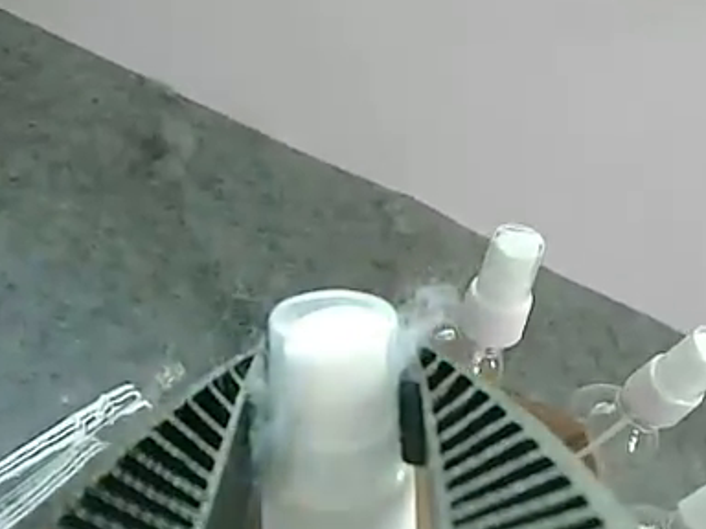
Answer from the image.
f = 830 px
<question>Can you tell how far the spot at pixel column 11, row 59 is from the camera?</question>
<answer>442 mm.</answer>
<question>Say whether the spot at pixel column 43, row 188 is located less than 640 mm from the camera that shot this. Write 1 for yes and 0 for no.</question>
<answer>1</answer>
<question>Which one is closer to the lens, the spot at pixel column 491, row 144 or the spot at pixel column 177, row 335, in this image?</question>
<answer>The spot at pixel column 177, row 335.</answer>
